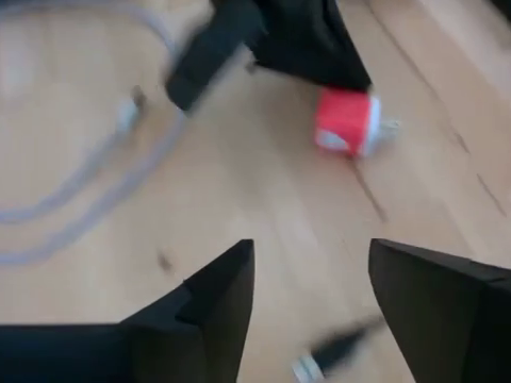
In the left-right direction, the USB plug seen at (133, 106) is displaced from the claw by 4.6 inches left.
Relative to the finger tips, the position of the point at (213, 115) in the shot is higher.
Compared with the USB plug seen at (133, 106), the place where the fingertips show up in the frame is lower.
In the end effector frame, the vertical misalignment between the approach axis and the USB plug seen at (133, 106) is 1.0 inches up.
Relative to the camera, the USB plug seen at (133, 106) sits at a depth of 10.0 inches.
